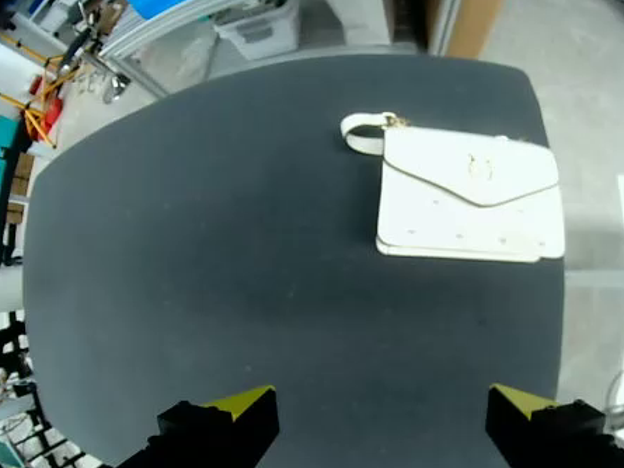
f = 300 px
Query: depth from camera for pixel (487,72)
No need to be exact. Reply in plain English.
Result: From the viewpoint of this photo, pixel (487,72) is 32 cm away.
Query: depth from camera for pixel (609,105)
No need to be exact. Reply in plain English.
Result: From the viewpoint of this photo, pixel (609,105) is 84 cm away.
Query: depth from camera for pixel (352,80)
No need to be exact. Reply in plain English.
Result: From the viewpoint of this photo, pixel (352,80) is 36 cm away.
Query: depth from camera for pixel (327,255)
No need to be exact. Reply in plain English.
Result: From the viewpoint of this photo, pixel (327,255) is 33 cm away.
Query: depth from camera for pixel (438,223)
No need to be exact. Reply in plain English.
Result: From the viewpoint of this photo, pixel (438,223) is 25 cm away.
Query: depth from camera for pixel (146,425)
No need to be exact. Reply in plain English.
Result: From the viewpoint of this photo, pixel (146,425) is 36 cm away.
